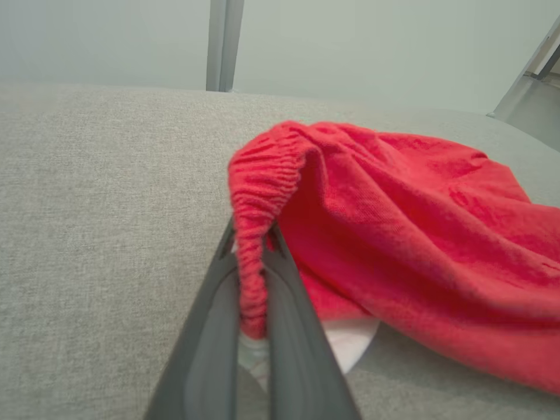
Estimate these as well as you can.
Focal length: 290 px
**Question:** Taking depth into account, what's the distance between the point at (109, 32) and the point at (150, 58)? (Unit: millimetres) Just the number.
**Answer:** 87

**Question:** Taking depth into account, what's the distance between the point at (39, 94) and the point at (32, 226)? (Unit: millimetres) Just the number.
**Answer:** 203

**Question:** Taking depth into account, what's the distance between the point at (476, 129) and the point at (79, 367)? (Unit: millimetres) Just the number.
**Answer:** 562

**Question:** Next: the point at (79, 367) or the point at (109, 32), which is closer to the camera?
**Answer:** point at (79, 367)

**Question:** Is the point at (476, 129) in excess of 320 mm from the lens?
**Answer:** yes

